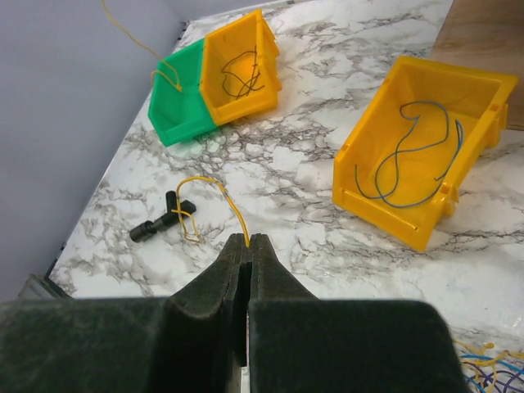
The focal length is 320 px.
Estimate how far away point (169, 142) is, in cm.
60.5
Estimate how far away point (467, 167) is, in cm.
33.5
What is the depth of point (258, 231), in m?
0.469
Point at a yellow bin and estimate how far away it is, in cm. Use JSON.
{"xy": [430, 172], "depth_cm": 37.6}
